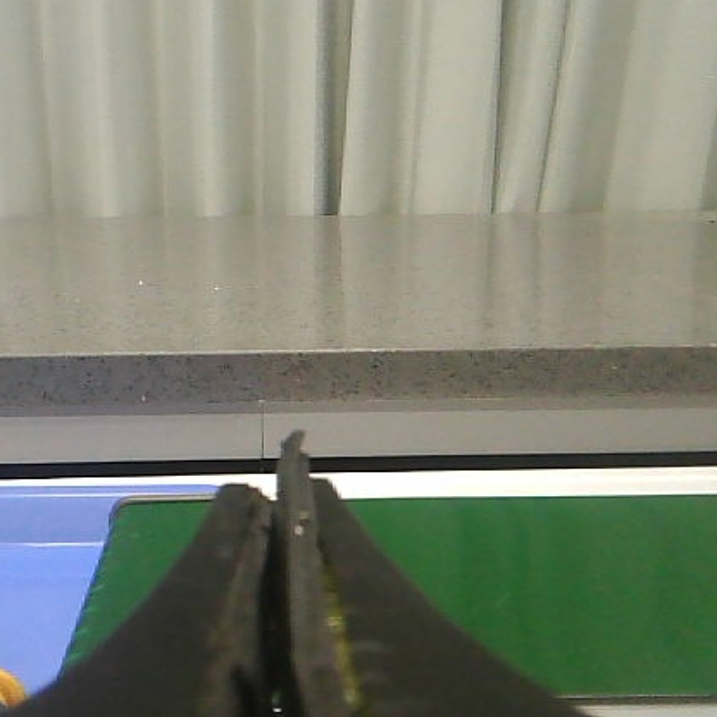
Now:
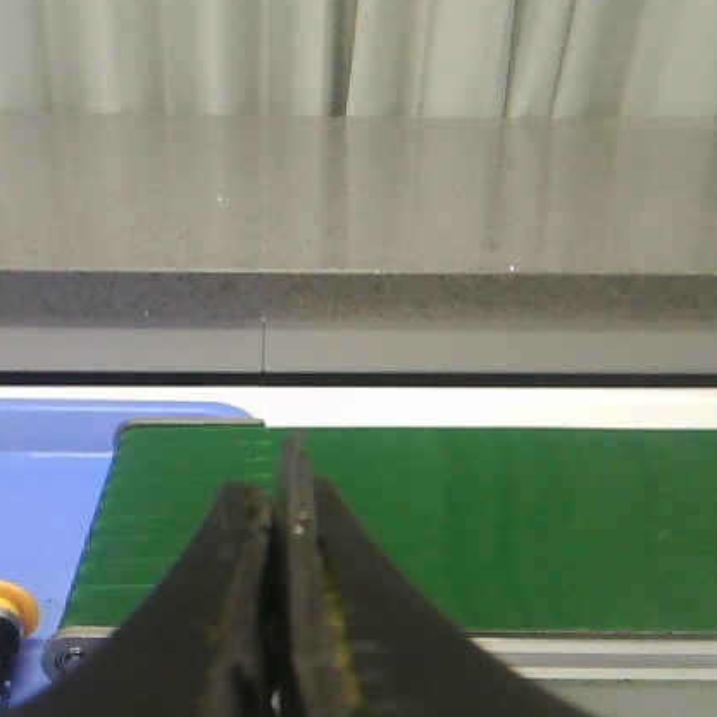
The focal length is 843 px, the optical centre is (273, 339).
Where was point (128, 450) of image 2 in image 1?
[123, 528]
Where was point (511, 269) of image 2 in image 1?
[507, 346]
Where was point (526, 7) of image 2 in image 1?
[508, 110]
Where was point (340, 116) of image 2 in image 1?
[333, 215]
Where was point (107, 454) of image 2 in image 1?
[100, 542]
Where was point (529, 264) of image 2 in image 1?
[526, 341]
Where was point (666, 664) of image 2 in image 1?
out of view
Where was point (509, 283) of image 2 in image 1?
[506, 359]
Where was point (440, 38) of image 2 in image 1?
[427, 141]
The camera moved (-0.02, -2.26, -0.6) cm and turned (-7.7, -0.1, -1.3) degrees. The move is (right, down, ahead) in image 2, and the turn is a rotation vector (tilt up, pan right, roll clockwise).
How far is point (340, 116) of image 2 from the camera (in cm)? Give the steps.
In image 1: (333, 215)
Lens distortion: small
Corrected for the turn = (333, 215) rotated by (7.7, 0.1, 1.3) degrees = (340, 98)
Disparity in y = 98 − 116 = -18 px
Pixels from centre = 98 − 339 = -241 px
Depth = (focal length × move down − pixels from centre × move ahead) / disparity = (843 × (-2.26) − (-241) × (-0.6)) / (-18) = (-1905.18 − 144.6) / (-18) = -2049.78 / (-18) = 113.9 cm
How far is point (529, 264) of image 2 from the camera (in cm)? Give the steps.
In image 1: (526, 341)
Lens distortion: small
Corrected for the turn = (526, 341) rotated by (7.7, 0.1, 1.3) degrees = (531, 233)
Disparity in y = 233 − 264 = -31 px
Pixels from centre = 233 − 339 = -106 px
Depth = (focal length × move down − pixels from centre × move ahead) / disparity = (843 × (-2.26) − (-106) × (-0.6)) / (-31) = (-1905.18 − 63.6) / (-31) = -1968.78 / (-31) = 63.5 cm
